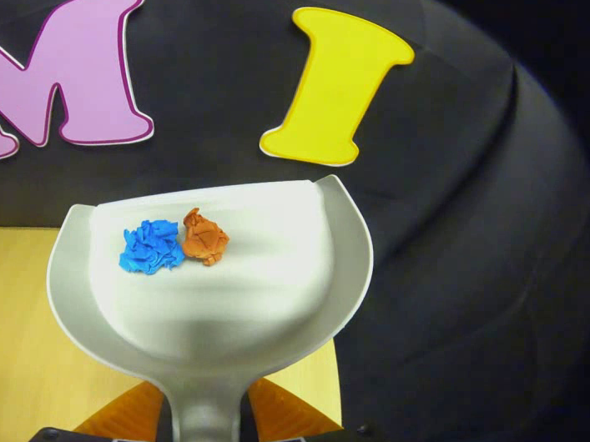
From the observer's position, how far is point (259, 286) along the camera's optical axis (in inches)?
5.80

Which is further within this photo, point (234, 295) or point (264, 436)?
point (234, 295)

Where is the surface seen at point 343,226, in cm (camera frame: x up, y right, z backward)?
(-0.3, 3.0, -16.1)

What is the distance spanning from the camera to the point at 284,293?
147 millimetres

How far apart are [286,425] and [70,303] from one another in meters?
0.130

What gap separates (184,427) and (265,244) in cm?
12.2

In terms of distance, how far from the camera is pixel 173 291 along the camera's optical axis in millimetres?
136

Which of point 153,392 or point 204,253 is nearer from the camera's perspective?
point 153,392

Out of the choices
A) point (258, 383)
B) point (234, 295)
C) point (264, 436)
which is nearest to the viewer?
point (264, 436)

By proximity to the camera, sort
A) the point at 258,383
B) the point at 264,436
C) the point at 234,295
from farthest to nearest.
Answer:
1. the point at 234,295
2. the point at 258,383
3. the point at 264,436

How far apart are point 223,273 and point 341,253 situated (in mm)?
71

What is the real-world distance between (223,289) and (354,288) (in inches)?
2.87

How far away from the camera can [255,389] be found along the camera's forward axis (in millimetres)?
93

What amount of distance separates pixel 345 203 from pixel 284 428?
137mm

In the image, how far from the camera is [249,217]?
6.71 inches

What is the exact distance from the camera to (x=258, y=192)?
0.180 metres

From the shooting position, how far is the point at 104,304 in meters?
0.121

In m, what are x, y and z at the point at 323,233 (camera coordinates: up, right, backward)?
(-0.009, 0.018, -0.170)

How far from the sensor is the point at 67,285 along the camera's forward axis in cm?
10.5

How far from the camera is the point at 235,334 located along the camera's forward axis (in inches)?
4.96

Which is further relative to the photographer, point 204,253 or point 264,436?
point 204,253

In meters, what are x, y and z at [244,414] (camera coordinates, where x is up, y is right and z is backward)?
(-0.079, -0.012, -0.072)

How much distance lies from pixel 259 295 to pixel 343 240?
61mm
